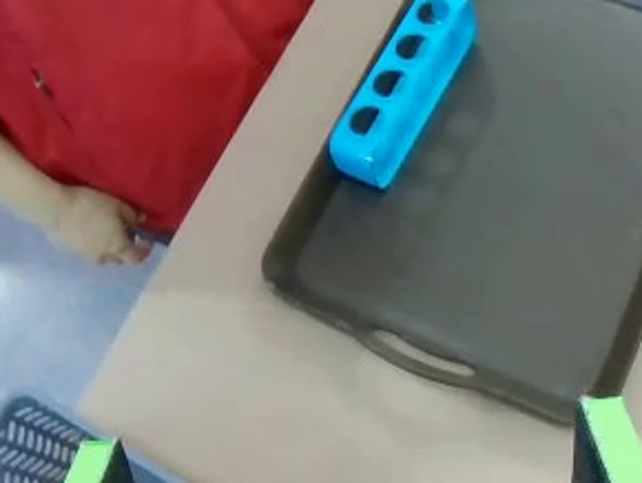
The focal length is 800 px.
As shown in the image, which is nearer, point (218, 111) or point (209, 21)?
point (209, 21)

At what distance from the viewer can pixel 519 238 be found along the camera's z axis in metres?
0.612

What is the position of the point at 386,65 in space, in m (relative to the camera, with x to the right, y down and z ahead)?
(0.053, -0.139, 0.629)

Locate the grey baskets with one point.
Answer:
[40,473]

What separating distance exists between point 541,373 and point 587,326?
0.050 m

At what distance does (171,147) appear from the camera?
2.536 ft

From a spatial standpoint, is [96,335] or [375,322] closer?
[375,322]

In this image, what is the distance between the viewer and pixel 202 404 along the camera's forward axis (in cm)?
62.3

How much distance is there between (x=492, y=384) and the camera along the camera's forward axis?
0.561 meters

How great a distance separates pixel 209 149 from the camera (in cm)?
80.8

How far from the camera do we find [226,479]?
1.952 ft

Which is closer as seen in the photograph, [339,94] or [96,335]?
[339,94]

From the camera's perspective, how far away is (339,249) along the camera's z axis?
64.3 cm

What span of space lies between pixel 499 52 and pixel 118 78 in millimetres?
333

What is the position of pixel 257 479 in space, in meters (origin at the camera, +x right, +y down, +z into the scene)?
(-0.046, 0.180, 0.590)

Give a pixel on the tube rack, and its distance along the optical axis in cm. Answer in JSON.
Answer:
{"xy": [404, 85], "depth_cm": 62.6}

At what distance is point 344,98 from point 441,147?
0.102 meters

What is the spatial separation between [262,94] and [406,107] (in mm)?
158

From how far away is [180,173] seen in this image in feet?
2.675
